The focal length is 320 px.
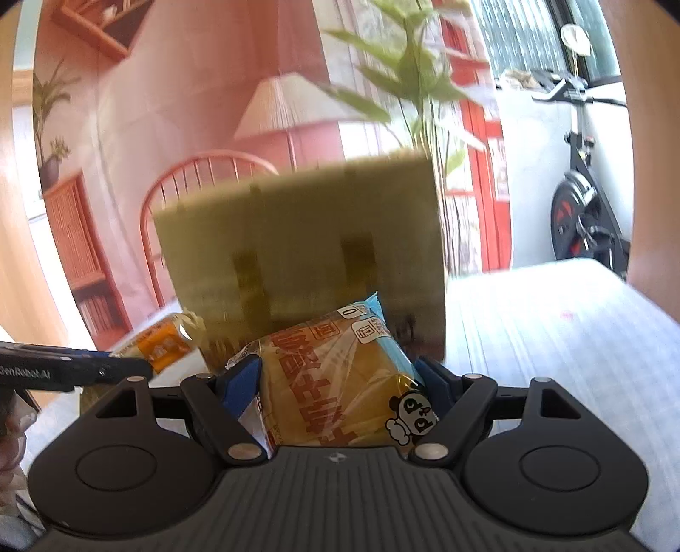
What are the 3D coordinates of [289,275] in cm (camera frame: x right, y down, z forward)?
(-4.8, -0.9, 30.8)

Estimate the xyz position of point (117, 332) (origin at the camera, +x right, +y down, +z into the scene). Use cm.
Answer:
(-64.7, 14.0, 76.4)

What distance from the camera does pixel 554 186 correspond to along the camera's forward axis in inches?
55.58

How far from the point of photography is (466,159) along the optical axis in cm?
66.3

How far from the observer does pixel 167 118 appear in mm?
585

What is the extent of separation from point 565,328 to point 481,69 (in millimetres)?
638

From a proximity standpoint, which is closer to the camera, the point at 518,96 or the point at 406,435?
the point at 406,435

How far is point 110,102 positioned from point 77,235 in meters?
0.374

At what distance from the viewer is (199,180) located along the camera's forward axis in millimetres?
646

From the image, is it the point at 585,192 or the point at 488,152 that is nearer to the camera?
the point at 488,152

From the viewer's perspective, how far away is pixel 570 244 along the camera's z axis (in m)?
1.194

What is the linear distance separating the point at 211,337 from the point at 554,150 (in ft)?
6.109

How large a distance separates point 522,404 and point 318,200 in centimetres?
23.5

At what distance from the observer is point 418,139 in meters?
0.642

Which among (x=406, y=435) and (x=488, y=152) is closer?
(x=406, y=435)

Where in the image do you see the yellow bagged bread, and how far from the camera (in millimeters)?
[336, 382], 121 millimeters

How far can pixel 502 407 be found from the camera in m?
0.079

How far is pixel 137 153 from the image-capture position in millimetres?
607
